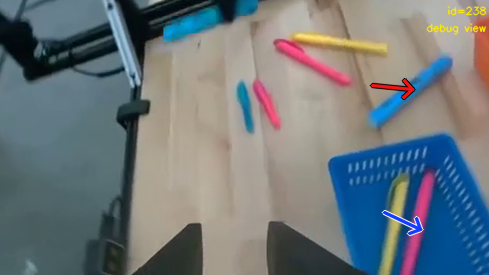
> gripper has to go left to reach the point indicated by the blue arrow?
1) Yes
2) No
2
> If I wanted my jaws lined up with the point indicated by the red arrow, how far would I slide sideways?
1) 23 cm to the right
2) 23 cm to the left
1
